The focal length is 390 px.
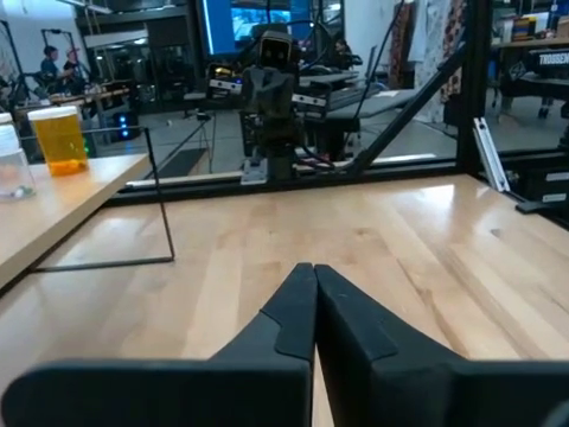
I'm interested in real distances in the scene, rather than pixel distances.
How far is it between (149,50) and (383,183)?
16.028 feet

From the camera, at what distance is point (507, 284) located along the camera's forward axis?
39.9cm

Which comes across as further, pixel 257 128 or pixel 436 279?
pixel 257 128

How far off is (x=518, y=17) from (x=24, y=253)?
544.3cm

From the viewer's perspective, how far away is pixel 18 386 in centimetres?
3.4

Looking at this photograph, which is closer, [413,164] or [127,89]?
[413,164]

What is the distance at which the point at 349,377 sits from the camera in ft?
0.226

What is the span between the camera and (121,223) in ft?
2.161

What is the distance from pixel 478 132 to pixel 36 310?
2.428ft

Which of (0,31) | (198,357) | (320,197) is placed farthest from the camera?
(0,31)

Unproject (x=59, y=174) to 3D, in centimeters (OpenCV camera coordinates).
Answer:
(-23.3, -4.0, 39.1)

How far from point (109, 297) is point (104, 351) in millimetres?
101

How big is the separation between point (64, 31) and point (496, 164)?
548.9 centimetres

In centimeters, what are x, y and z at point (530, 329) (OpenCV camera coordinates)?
(21.3, 10.0, 33.4)

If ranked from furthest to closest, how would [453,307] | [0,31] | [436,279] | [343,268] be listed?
[0,31] → [343,268] → [436,279] → [453,307]

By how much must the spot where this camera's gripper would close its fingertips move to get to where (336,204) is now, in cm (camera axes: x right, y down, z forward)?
(8.0, -3.5, 54.6)

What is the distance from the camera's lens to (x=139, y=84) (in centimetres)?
487.6

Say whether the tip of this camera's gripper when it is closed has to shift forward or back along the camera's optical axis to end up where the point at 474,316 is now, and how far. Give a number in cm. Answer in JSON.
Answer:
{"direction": "forward", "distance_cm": 24.5}

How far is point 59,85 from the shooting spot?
4602 millimetres

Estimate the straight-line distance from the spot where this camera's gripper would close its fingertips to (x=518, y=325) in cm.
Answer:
31.3

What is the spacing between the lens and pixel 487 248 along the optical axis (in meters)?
0.472

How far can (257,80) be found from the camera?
0.536 metres

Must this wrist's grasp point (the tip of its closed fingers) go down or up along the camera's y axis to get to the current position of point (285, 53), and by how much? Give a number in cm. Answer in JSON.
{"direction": "up", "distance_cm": 25.5}

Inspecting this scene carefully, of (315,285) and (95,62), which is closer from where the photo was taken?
(315,285)

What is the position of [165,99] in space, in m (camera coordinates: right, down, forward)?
(-1.557, -1.493, 4.978)

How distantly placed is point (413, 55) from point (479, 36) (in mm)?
3479

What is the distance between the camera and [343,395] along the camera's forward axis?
7.3cm
